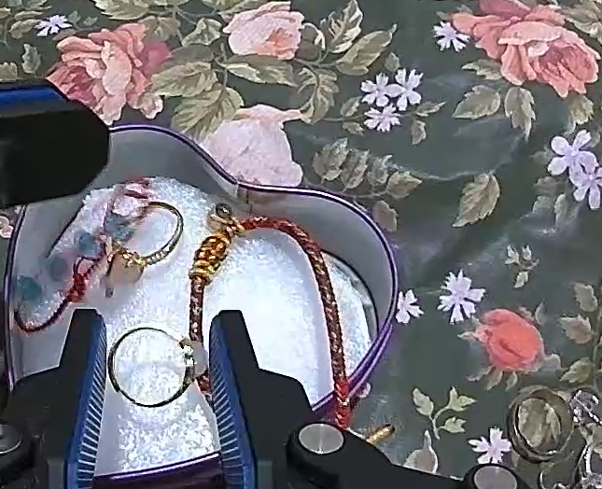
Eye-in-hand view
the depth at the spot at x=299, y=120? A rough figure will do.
Maybe 8 inches.
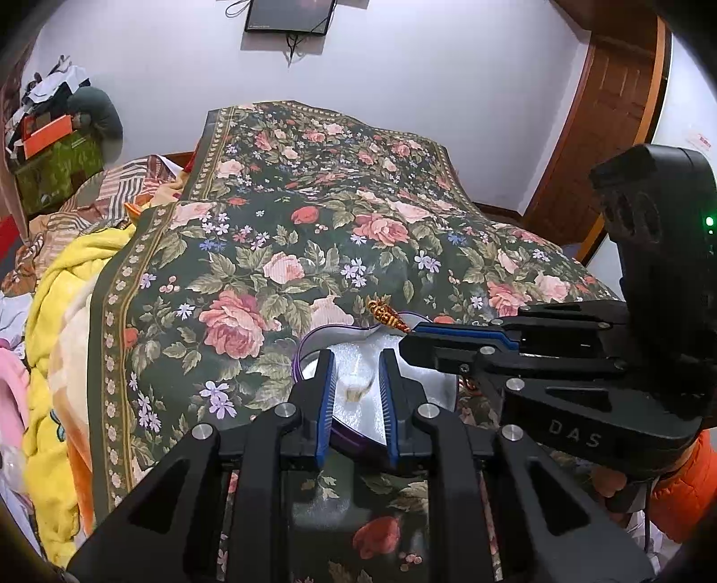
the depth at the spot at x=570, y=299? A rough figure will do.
Maybe 10 inches.
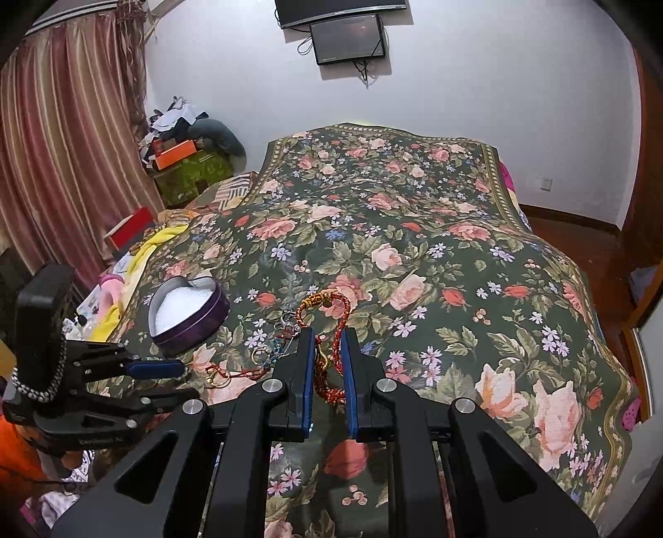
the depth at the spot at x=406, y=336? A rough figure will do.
Maybe 7 inches.
